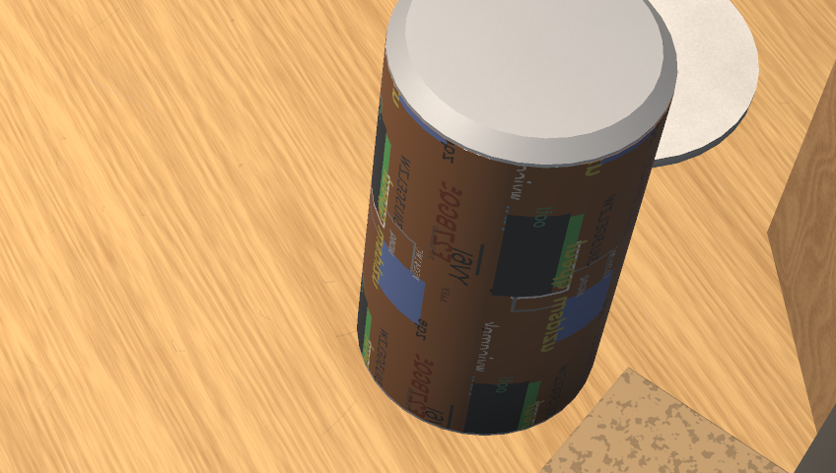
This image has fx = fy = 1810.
As the crow flies, the spot at pixel [354, 454] to the can @ [505, 200] is eleven centimetres.
As the crow flies, the spot at pixel [252, 245] to the spot at pixel [628, 118] is sixteen centimetres.
As the crow flies, the spot at pixel [195, 51] to the spot at pixel [581, 246] is eighteen centimetres.
As the crow flies, the spot at pixel [375, 324] to the spot at pixel [521, 337] is five centimetres.
